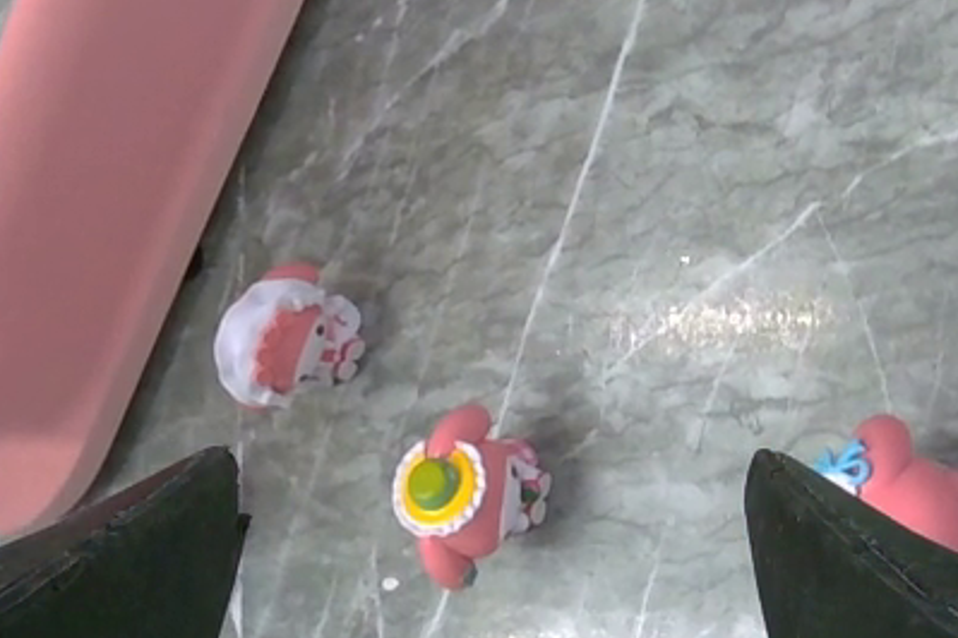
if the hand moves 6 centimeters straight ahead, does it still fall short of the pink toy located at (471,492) Yes.
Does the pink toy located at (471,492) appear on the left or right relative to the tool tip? Left.
